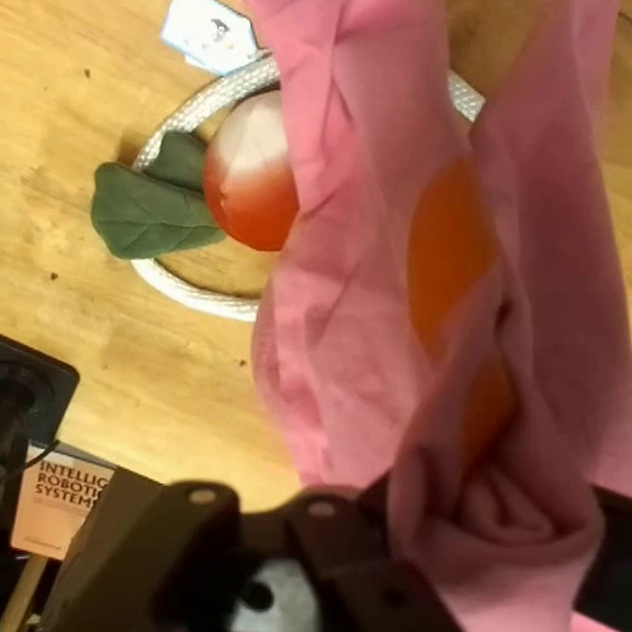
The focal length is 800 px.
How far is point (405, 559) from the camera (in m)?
0.12
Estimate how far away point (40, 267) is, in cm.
53.5
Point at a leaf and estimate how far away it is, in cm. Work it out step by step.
Pixel: (153, 221)
Endpoints: (92, 200), (209, 244)
Apparent span = √((209 − 92)² + (244 − 200)²) = 125 px
Physical span ≈ 7.0 cm
Depth = focal length × physical span / apparent span = 800 × 7.0 / 125 = 44.8 cm
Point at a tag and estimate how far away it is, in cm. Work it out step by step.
Pixel: (205, 29)
Endpoints: (168, 11), (251, 60)
Apparent span = √((251 − 168)² + (60 − 11)²) = 96 px
Physical span ≈ 4.9 cm
Depth = focal length × physical span / apparent span = 800 × 4.9 / 96 = 40.8 cm
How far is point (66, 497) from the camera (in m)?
1.18
